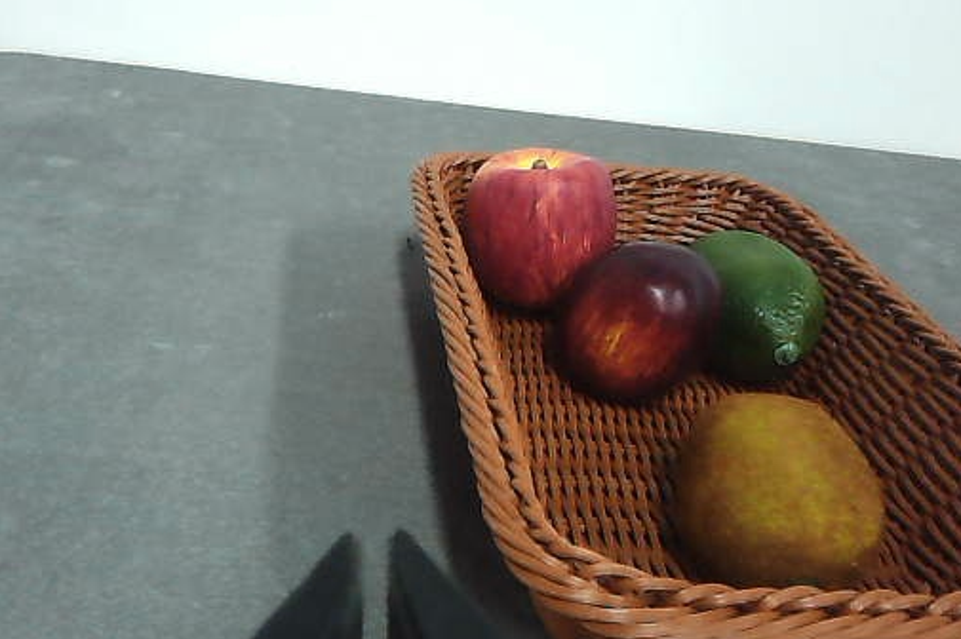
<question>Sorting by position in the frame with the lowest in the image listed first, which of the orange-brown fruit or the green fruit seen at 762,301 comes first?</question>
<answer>the orange-brown fruit</answer>
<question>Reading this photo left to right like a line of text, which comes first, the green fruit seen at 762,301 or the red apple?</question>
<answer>the red apple</answer>
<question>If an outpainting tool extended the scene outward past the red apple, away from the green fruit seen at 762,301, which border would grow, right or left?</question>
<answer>left</answer>
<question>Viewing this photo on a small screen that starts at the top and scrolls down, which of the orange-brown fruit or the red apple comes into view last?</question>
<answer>the orange-brown fruit</answer>
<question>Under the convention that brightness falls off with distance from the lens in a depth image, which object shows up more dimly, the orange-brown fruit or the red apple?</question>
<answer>the red apple</answer>
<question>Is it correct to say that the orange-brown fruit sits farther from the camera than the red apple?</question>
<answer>no</answer>
